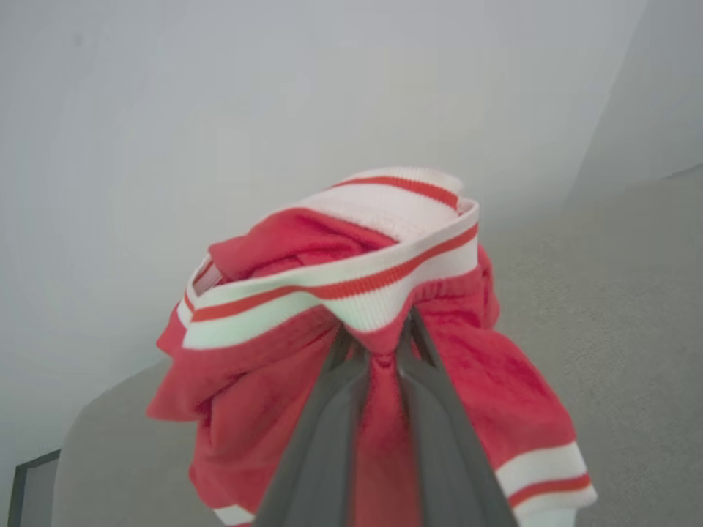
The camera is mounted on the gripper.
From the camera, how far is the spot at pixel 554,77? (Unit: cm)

51.1cm

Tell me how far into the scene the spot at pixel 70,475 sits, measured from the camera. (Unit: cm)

43.0cm

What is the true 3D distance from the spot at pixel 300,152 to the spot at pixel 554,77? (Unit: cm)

40.4cm

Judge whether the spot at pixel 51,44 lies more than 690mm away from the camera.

nope

